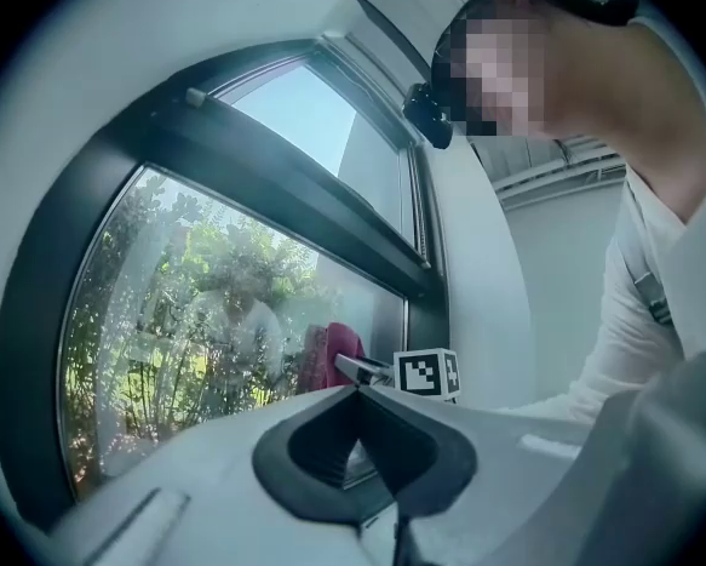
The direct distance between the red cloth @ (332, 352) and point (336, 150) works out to 24.6 inches.
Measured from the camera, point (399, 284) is 20.8 inches away.
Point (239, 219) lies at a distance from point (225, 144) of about 5.3 inches.
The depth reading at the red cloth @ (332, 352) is 12.7 inches.
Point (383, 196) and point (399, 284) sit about 15.3 inches from each other.
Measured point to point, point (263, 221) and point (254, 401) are 13.3 inches apart.
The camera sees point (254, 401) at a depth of 10.5 inches.
